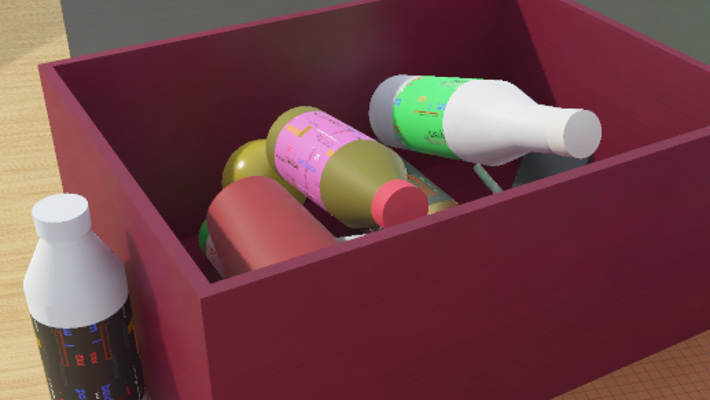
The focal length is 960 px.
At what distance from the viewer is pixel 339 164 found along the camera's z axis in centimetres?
55.6

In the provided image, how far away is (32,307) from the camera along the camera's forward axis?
0.54 meters

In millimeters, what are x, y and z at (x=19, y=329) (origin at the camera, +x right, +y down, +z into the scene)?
(-700, 270, 1996)

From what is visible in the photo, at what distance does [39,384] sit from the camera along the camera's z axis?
1.85 m

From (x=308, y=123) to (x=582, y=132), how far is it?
0.564 feet

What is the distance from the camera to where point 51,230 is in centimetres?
52.2

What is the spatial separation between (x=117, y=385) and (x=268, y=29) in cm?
29.5

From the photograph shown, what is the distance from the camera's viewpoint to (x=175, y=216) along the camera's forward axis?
0.76m

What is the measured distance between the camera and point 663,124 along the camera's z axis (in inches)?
27.42

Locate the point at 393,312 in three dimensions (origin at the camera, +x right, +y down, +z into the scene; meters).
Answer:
(0.020, 0.060, 0.506)

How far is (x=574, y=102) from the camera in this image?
780 mm

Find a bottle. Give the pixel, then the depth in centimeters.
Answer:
(84, 325), 54.1 centimeters

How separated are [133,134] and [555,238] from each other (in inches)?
13.06

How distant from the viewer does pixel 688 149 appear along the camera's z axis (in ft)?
1.86
